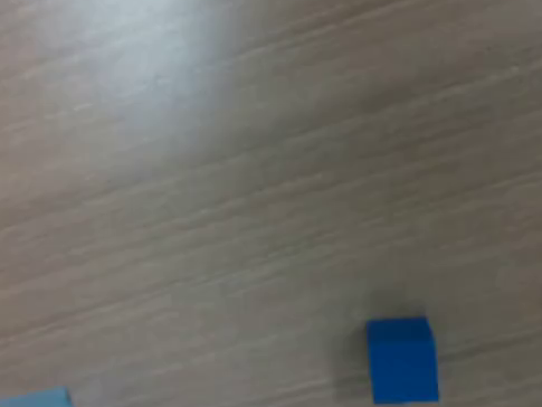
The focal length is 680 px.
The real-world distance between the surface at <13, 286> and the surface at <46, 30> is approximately 10.8 centimetres.
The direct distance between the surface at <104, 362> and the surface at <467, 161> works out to 17.5 centimetres.
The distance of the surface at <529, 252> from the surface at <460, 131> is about 5.6 centimetres.
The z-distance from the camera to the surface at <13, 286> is 29.6 centimetres.
